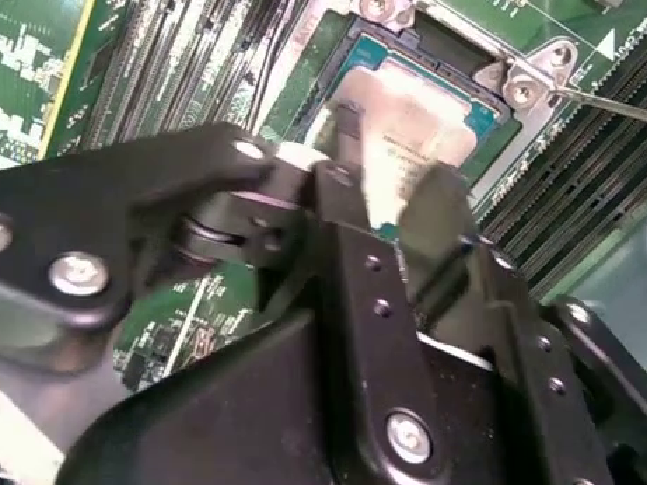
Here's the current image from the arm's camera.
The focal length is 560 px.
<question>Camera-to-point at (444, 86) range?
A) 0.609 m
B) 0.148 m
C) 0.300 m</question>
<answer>B</answer>
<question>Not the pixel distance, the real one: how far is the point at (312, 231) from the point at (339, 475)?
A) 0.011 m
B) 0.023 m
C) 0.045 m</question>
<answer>C</answer>
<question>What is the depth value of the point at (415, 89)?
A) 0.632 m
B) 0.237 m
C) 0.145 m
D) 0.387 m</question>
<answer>C</answer>
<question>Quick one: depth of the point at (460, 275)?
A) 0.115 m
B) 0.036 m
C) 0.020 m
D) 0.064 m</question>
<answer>A</answer>
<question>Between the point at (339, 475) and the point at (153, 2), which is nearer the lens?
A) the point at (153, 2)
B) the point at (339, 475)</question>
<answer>B</answer>
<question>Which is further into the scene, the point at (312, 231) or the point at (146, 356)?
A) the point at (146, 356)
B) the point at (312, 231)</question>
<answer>A</answer>
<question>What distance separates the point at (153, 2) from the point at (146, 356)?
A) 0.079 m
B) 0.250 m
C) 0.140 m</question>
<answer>C</answer>
